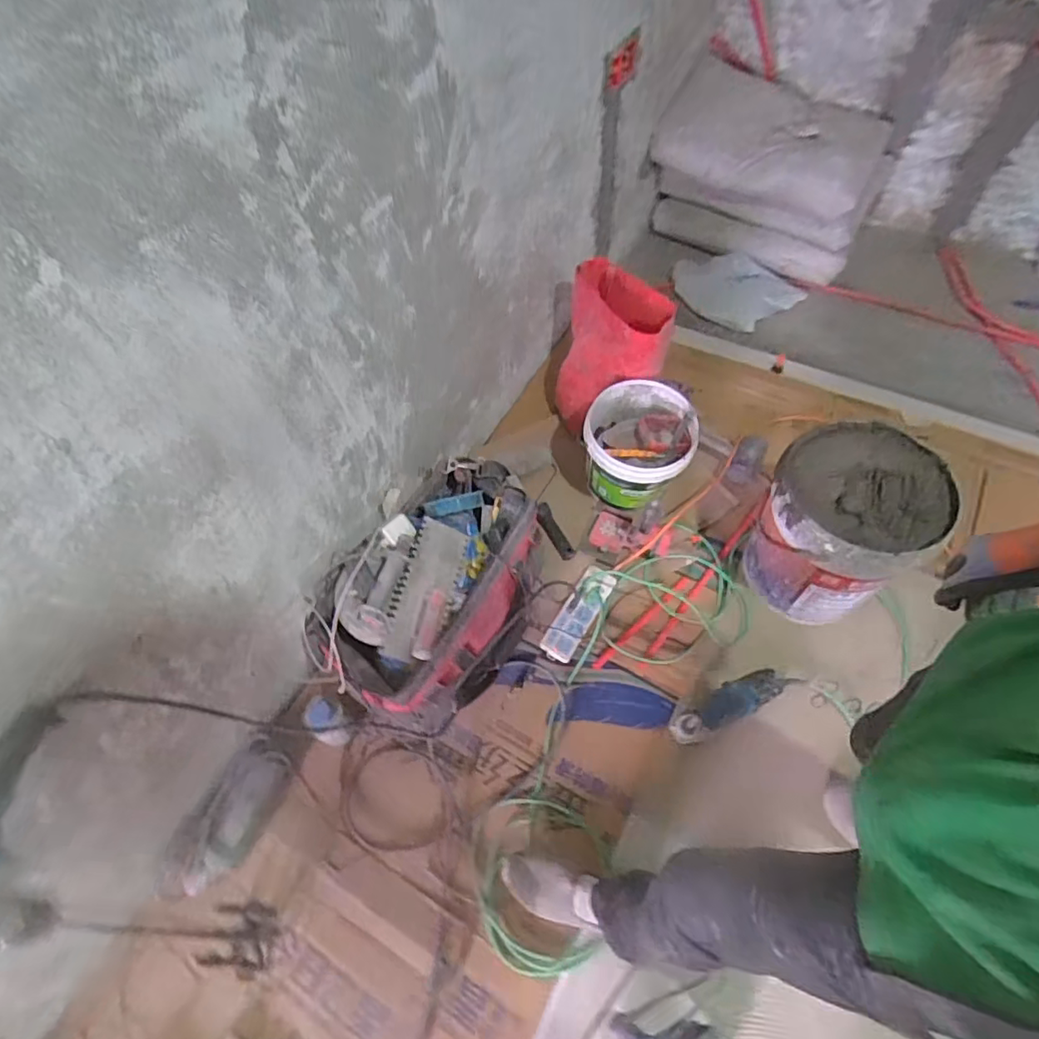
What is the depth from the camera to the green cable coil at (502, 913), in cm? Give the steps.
Edges: (539, 793), (539, 980)
True span across the line of sight ≈ 35.1 cm
Span in pixels = 980 - 793 = 187 px
Focal length ≈ 580 px
Distance from the camera = focal length × true span / span in pixels = 580 × 35.1 / 187 = 108.9 cm
